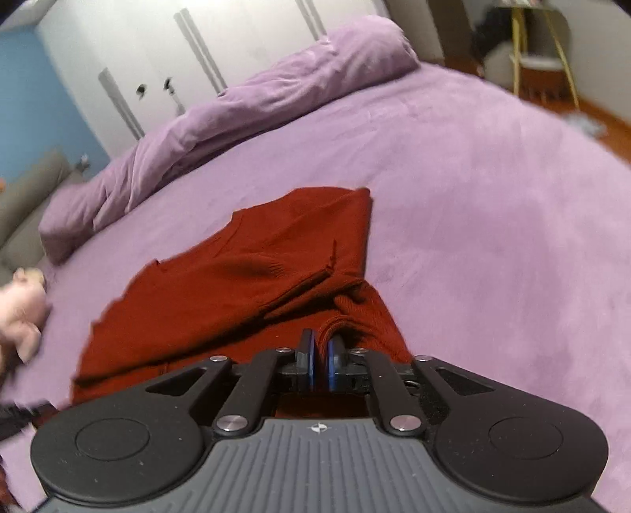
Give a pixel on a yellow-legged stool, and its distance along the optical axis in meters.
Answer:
(516, 53), 1.128 meters

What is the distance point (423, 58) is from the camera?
9.172 ft

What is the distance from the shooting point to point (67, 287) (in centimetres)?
67.9

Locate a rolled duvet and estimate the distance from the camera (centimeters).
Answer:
(245, 115), 72.3 centimeters

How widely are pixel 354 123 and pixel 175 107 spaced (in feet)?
6.513

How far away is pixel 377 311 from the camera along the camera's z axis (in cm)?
21.0

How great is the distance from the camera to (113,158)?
2.021 metres

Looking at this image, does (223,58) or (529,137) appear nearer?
(529,137)

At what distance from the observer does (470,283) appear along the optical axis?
0.668 ft

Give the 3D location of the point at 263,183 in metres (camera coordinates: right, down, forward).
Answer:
(-0.096, -0.144, 0.492)

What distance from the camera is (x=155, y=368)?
26.0cm

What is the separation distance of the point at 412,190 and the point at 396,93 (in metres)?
0.420

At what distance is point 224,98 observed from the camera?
2.412 ft

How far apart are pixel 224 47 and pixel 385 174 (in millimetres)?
2018

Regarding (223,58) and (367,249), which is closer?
(367,249)

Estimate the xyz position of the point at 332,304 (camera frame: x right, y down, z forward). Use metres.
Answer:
(0.011, 0.030, 0.231)

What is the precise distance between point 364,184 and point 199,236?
279 mm

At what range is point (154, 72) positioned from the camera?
1.600m

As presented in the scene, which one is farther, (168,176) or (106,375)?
(168,176)
